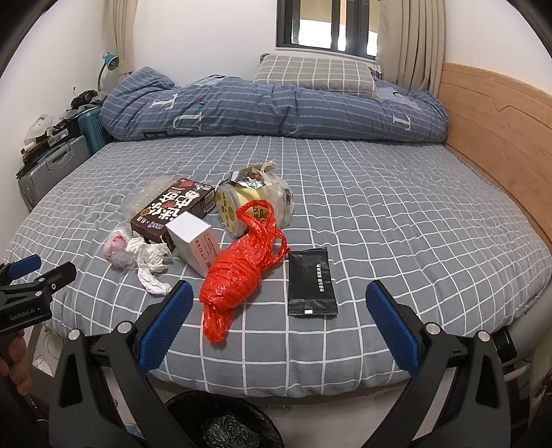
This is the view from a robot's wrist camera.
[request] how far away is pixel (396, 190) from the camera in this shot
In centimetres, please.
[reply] 49.5 cm or so.
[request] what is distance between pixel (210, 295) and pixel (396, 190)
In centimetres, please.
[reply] About 50.1 cm apart.
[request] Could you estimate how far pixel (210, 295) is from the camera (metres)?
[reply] That's 0.203 m.
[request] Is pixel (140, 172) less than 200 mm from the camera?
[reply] no
